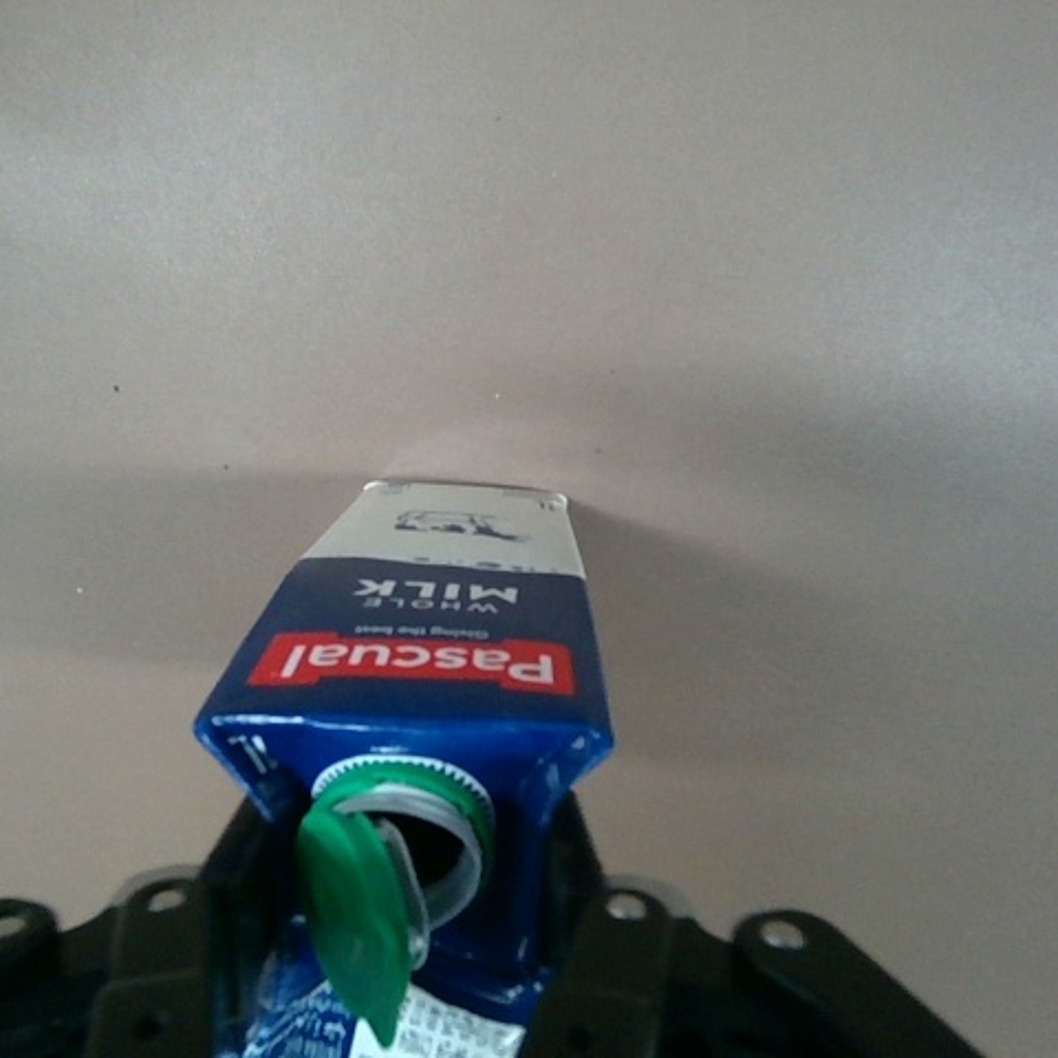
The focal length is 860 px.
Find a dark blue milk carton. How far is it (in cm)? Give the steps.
Pixel: (408, 710)
Edge pixels: (233, 772), (596, 764)
Size in the image = sqrt((596 - 233)^2 + (772 - 764)^2) = 363 px
Physical size: about 6.0 cm
Depth = focal length * physical size / size in the image = 860 * 6.0 / 363 = 14.2 cm
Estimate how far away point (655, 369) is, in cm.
30.5
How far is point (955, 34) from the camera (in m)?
0.274
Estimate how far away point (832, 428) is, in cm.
30.8
